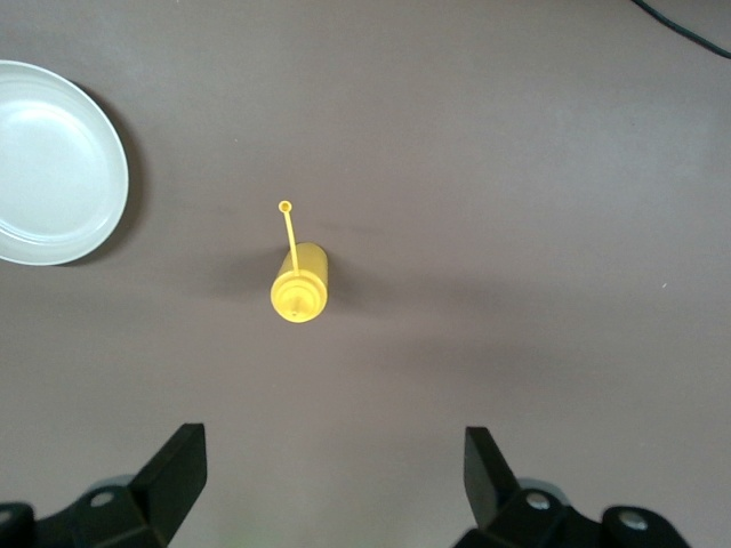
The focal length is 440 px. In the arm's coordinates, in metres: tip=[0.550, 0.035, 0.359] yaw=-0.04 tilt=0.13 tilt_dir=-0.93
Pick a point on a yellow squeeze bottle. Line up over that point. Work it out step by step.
Yellow squeeze bottle: at (300, 284)
Going straight down, the gripper lands at: (330, 262)
Gap right in the picture ≈ -0.025 m
Gap up in the picture ≈ 0.009 m (measured parallel to the ground, though from here the point appears below the landing spot)
Picture right, in the arm's axes = (cos(yaw), sin(yaw)) = (cos(-0.04), sin(-0.04)) = (0.999, -0.040)
Picture up, in the arm's axes = (-sin(yaw), cos(yaw)) = (0.040, 0.999)
Move = gap right × picture right + gap up × picture up = -0.025 × (0.999, -0.040) + 0.009 × (0.040, 0.999) = (-0.025, 0.010) m
New position = tip + move = (0.550, 0.035) + (-0.025, 0.010) = (0.525, 0.045) m
Distance to move = √((-0.025)² + 0.010²) = 0.027 m
Lined up before the move (within 0.02 m)? 0.027 ≥ 0.02, so no
